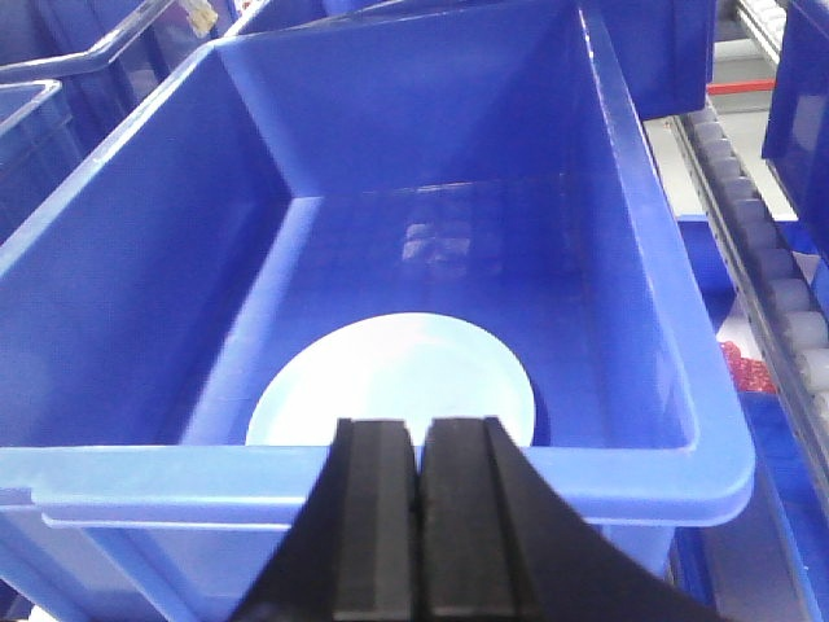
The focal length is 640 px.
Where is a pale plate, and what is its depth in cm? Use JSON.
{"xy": [389, 382], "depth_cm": 44.6}
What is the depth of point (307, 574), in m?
0.07
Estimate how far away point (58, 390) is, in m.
0.37
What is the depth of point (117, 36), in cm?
62.7
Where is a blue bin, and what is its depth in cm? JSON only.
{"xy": [648, 246], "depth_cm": 27.9}
